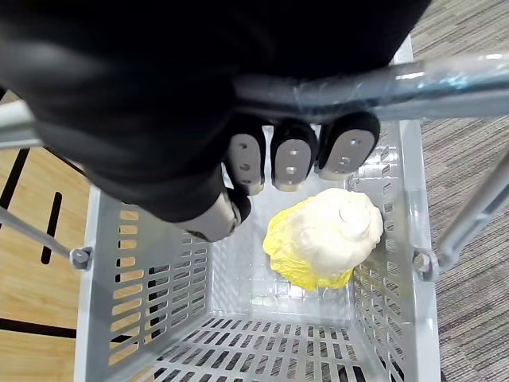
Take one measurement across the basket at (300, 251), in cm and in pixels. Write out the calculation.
Physical span ≈ 23.6 cm
Edges: (94, 251), (413, 251)
Span in the image = 413 - 94 = 319 px
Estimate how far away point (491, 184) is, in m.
0.078
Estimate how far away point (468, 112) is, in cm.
6.4
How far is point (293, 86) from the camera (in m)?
0.068
